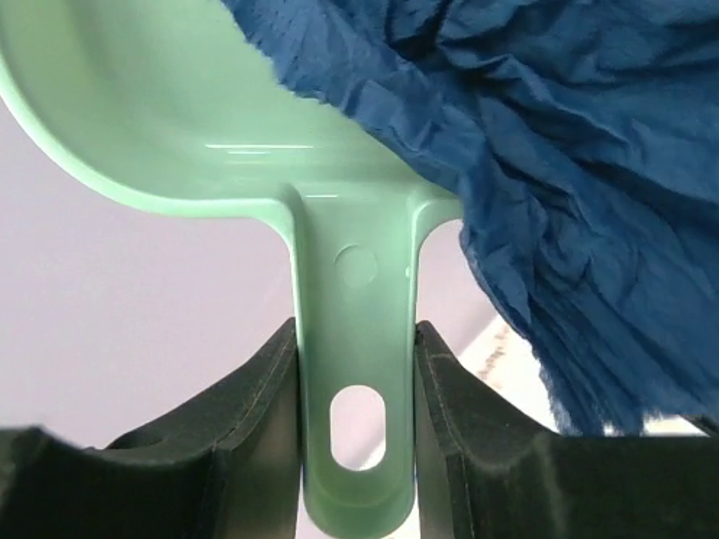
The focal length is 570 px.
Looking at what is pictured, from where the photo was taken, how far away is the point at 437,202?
0.374ft

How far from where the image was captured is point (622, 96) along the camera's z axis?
112 millimetres

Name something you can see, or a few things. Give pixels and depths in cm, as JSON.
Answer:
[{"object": "dark blue cloth", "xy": [615, 165], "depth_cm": 10.8}, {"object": "teal dustpan", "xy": [194, 64], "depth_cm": 13.0}]

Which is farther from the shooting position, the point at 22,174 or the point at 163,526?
the point at 22,174

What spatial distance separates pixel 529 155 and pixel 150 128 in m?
0.083

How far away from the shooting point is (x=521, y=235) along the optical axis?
108mm

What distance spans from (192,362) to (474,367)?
27.3 centimetres

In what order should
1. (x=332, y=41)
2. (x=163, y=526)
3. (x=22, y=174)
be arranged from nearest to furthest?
1. (x=163, y=526)
2. (x=332, y=41)
3. (x=22, y=174)

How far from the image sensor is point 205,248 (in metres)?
0.365

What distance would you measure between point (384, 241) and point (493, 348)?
45.6 cm

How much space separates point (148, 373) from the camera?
433 mm

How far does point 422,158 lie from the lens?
105mm

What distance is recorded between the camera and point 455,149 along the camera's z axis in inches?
4.10

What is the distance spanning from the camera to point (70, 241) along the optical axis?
1.072 feet

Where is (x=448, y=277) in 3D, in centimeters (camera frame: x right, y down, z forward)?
(7.7, 0.7, 48.8)

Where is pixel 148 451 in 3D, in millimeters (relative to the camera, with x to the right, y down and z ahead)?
(-25, 21, 68)

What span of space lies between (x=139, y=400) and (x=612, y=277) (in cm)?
42.2

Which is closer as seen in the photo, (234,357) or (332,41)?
(332,41)
